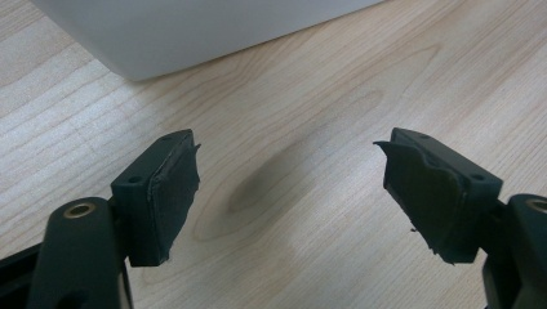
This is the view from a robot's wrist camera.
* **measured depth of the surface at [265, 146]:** 14.6 cm.
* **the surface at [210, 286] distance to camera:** 13.5 cm.
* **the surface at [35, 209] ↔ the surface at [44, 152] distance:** 2.6 cm.
